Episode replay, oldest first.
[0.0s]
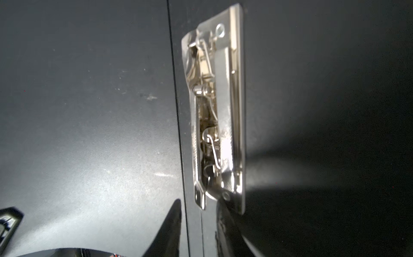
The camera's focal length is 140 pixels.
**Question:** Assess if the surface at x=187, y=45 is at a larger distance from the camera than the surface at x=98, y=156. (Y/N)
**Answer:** N.

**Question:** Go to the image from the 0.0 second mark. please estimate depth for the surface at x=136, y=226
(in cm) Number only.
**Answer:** 14.9

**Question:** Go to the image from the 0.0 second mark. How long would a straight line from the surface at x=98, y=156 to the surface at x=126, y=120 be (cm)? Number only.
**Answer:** 5.1

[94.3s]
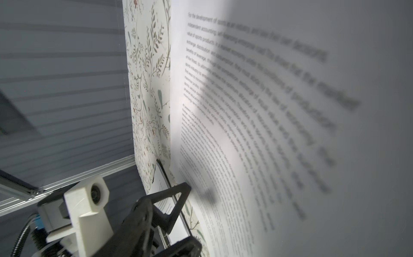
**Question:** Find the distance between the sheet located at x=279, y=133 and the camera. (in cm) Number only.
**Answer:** 8.4

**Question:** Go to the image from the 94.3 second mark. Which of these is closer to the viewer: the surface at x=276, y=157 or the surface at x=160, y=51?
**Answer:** surface at x=276, y=157

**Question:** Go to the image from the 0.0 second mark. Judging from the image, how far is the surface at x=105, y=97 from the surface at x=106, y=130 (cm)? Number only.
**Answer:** 2.7

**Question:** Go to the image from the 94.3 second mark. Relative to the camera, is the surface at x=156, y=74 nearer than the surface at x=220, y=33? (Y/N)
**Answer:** N.

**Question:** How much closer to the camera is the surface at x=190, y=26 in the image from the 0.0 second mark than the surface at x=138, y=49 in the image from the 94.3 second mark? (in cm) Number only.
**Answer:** 18.4

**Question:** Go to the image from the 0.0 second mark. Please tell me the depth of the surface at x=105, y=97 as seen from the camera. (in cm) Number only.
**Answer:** 12.0

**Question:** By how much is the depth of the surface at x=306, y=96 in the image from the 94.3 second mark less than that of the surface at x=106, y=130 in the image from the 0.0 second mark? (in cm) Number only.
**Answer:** 6.0

